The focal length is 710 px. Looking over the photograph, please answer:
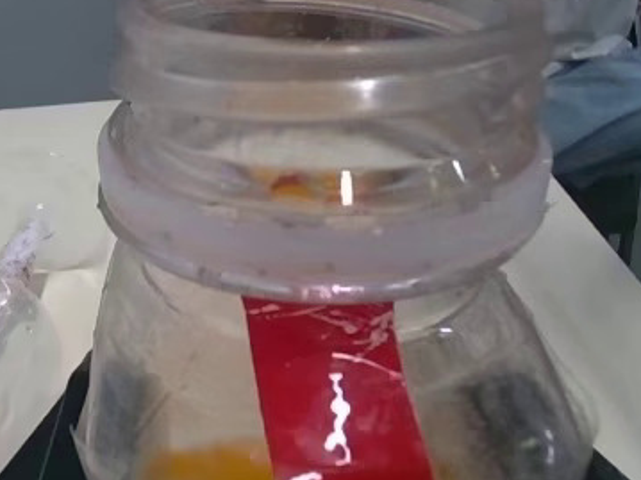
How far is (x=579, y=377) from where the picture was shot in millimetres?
292

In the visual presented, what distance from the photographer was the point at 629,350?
308 millimetres

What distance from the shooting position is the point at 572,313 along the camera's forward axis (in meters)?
0.328

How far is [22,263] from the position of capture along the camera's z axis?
0.945ft

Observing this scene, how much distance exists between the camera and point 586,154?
979 millimetres

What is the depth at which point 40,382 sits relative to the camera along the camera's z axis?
23.8 cm

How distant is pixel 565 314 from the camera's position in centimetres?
32.7

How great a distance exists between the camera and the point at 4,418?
21.4 cm

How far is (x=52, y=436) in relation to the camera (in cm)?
6.6
